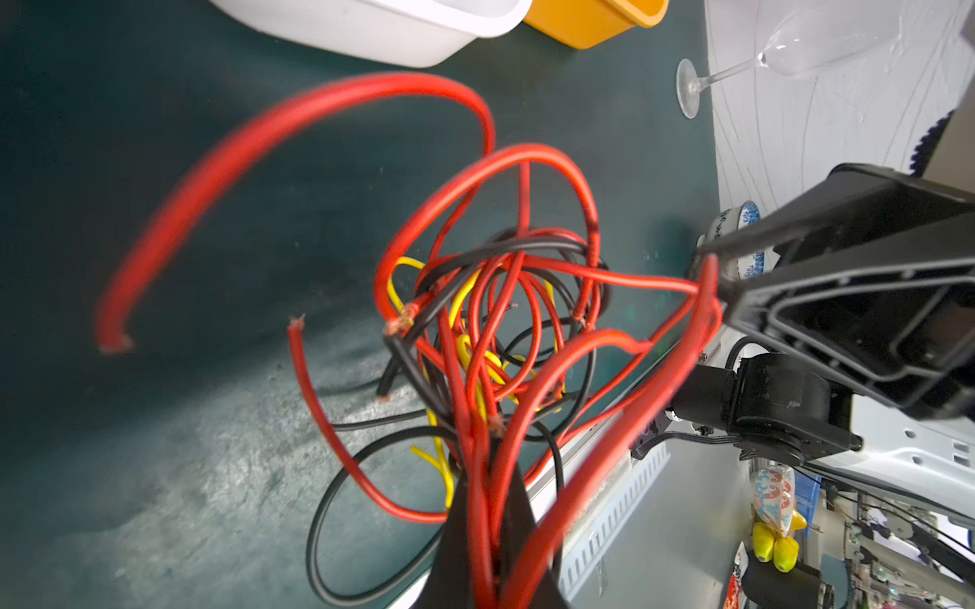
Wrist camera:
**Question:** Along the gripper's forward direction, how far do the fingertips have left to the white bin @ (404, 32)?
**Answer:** 12.2 centimeters

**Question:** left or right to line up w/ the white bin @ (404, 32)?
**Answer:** left

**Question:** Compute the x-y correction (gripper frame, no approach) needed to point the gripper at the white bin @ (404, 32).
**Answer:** left 3.2 centimeters; up 11.6 centimeters

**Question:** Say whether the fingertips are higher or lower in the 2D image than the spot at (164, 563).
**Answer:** higher

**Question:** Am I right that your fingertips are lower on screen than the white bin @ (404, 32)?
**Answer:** yes

